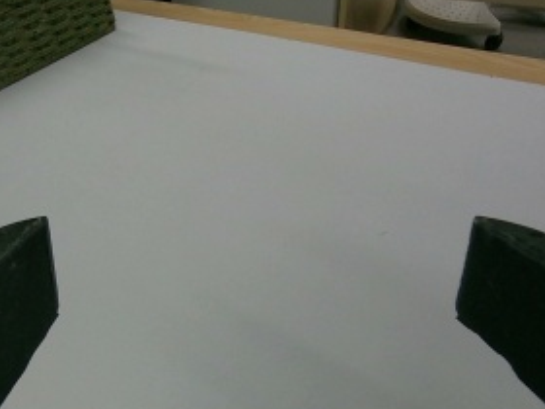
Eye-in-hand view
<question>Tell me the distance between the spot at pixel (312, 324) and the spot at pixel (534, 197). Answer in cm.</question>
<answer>Roughly 16.8 cm.</answer>
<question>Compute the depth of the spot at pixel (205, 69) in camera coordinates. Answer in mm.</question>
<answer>Estimated at 427 mm.</answer>
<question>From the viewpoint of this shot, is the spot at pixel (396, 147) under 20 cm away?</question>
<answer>No</answer>
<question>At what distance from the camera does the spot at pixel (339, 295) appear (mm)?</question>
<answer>It's about 231 mm away.</answer>
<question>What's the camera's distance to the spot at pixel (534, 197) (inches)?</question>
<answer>Estimated at 11.1 in.</answer>
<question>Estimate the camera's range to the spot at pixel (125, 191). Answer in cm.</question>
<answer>Roughly 29.3 cm from the viewpoint.</answer>
